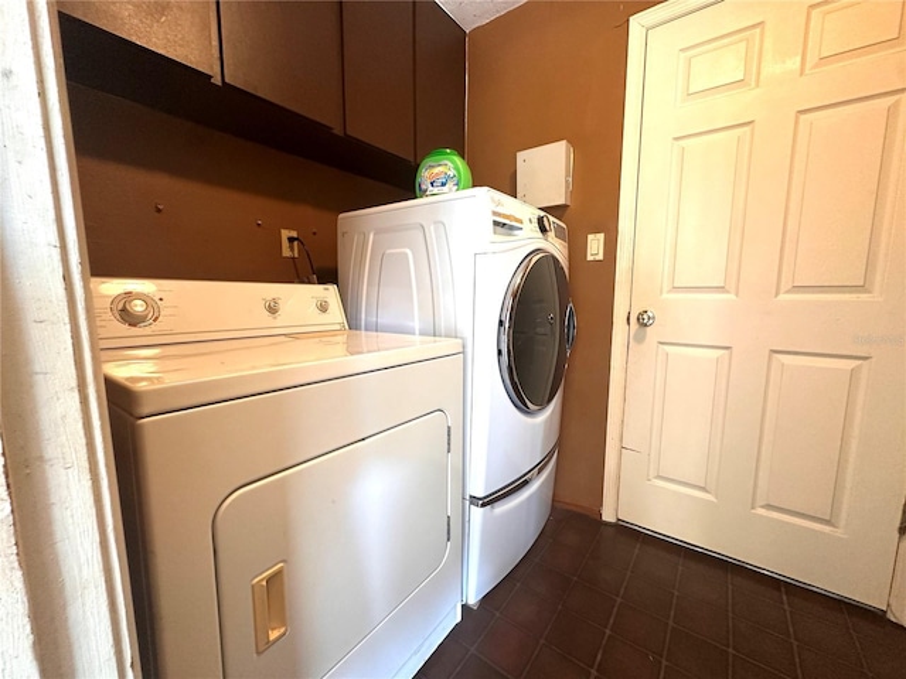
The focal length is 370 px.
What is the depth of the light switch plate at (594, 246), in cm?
162.1
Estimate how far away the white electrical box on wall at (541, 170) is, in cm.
166.6
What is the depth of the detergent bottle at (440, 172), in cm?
130.0
